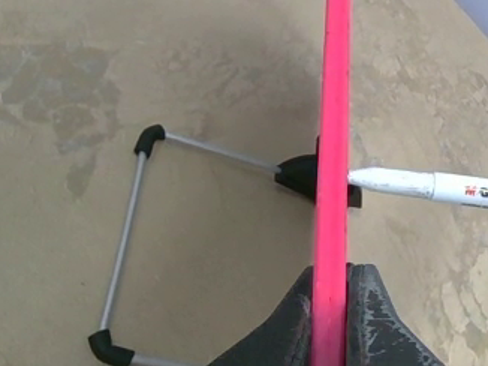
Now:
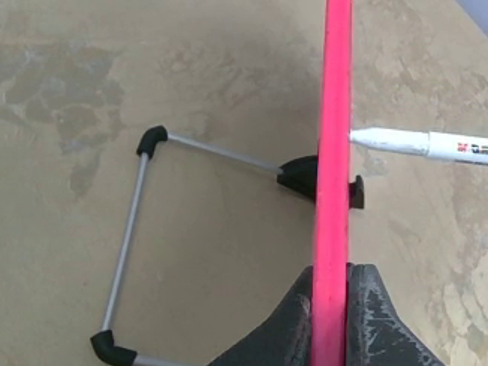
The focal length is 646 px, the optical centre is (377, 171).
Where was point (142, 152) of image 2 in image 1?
[140, 151]
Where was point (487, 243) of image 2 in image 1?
[485, 241]
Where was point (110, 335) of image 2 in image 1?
[107, 334]
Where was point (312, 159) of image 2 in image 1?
[310, 159]
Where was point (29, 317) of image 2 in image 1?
[26, 317]
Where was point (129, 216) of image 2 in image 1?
[126, 216]
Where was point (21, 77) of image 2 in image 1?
[18, 77]
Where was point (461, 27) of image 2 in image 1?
[459, 25]
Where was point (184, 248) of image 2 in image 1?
[182, 247]
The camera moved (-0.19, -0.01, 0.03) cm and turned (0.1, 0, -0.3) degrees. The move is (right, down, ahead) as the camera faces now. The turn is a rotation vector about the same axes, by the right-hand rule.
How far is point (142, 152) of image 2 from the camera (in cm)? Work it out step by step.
In image 1: (140, 151)
Lens distortion: small
Without the rotation = (140, 151) rotated by (-0.1, 0, 0.3) degrees = (140, 151)
Disparity in x = 140 - 142 = -2 px, too small to triangulate
Depth ≈ 41.2 cm
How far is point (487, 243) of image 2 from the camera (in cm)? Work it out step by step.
In image 1: (485, 241)
Lens distortion: small
Without the rotation = (485, 241) rotated by (-0.1, 0, 0.3) degrees = (485, 243)
Disparity in x = 485 - 487 = -2 px, too small to triangulate
Depth ≈ 60.9 cm
